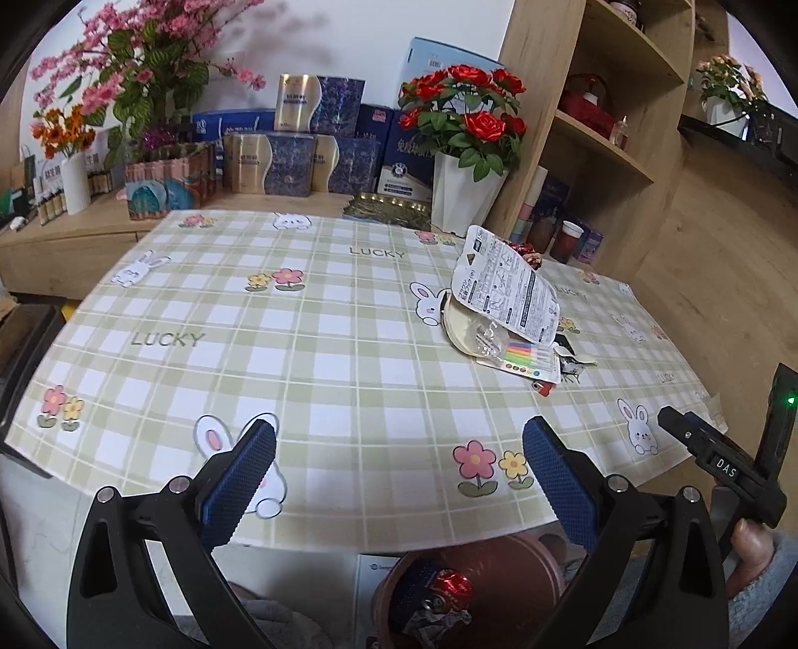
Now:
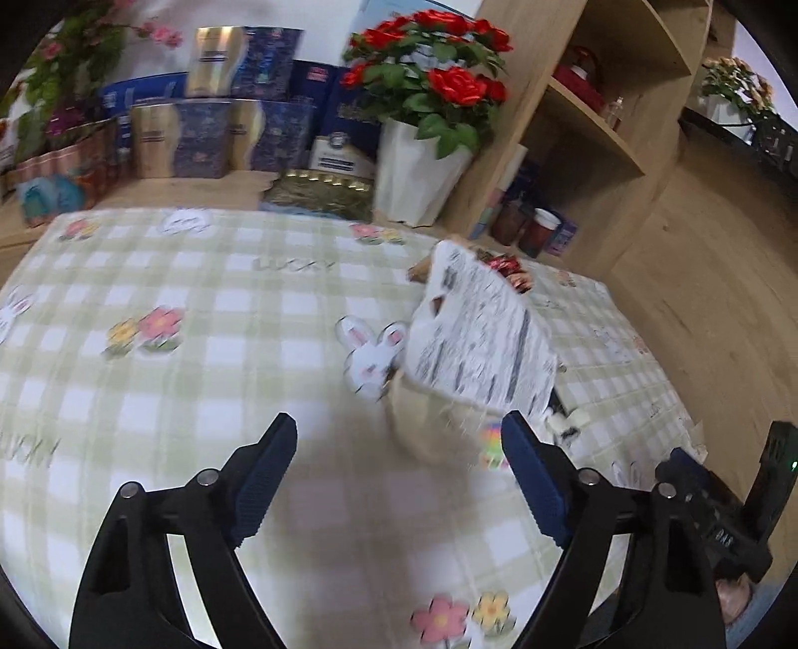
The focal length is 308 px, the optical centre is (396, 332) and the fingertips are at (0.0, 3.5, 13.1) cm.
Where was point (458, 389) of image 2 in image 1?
[486, 311]
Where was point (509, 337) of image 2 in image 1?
[521, 286]
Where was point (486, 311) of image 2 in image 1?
[503, 268]
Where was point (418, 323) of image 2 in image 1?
[459, 267]
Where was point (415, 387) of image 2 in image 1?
[459, 305]
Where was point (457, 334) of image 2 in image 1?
[484, 278]
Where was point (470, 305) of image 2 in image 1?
[492, 263]
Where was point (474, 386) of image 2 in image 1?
[496, 311]
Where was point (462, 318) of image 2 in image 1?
[487, 269]
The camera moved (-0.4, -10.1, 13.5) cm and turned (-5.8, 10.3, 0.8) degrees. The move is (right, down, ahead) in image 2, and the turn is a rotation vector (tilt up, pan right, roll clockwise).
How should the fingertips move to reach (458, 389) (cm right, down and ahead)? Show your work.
Same point in image 1: (486, 311)
Lens distortion: small
Corrected for the turn = (486, 311) rotated by (5.8, -10.3, -0.8) degrees = (428, 280)
Disparity in y = 280 - 389 = -109 px
Pixels from centre = 280 - 332 = -52 px
Depth = (focal length * move down - pixels from centre * move ahead) / disparity = (308 * (-10.1) - (-52) * 13.5) / (-109) = (-3110.8 - (-702)) / (-109) = -2408.8 / (-109) = 22.1 cm
Right of the camera = (x - centre x) * depth / focal length = (458 - 396) * 22.1 / 308 = 4.4 cm
Down from the camera = (y - centre y) * depth / focal length = (389 - 332) * 22.1 / 308 = 4.1 cm
Offset = (right, down, depth) - fingertips = (4.4, 4.1, 22.1) - (0.0, 3.5, 13.1) = (4.4, 0.6, 9.0) cm
Between the fingers? no
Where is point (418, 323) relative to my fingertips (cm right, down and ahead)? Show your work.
Same point in image 1: (459, 267)
Lens distortion: small
Corrected for the turn = (459, 267) rotated by (5.8, -10.3, -0.8) degrees = (403, 235)
Disparity in y = 235 - 323 = -88 px
Pixels from centre = 235 - 332 = -97 px
Depth = (focal length * move down - pixels from centre * move ahead) / disparity = (308 * (-10.1) - (-97) * 13.5) / (-88) = (-3110.8 - (-1309.5)) / (-88) = -1801.3 / (-88) = 20.5 cm
Right of the camera = (x - centre x) * depth / focal length = (418 - 396) * 20.5 / 308 = 1.5 cm
Down from the camera = (y - centre y) * depth / focal length = (323 - 332) * 20.5 / 308 = -0.6 cm
Offset = (right, down, depth) - fingertips = (1.5, -0.6, 20.5) - (0.0, 3.5, 13.1) = (1.5, -4.1, 7.4) cm
Between the fingers? no
